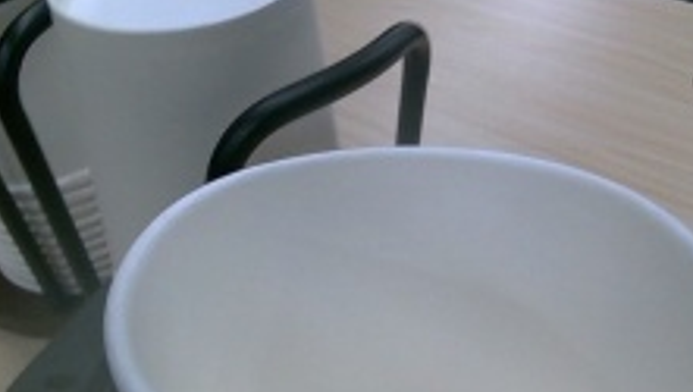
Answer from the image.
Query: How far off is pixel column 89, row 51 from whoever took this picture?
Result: 5.2 in.
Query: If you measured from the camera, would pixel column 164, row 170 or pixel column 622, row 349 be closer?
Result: Pixel column 622, row 349.
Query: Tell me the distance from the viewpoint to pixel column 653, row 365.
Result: 3.0 in.
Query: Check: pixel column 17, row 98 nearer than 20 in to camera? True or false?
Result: True.
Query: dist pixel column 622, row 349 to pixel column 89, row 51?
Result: 4.3 in.
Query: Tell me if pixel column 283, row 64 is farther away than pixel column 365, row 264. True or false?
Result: True.
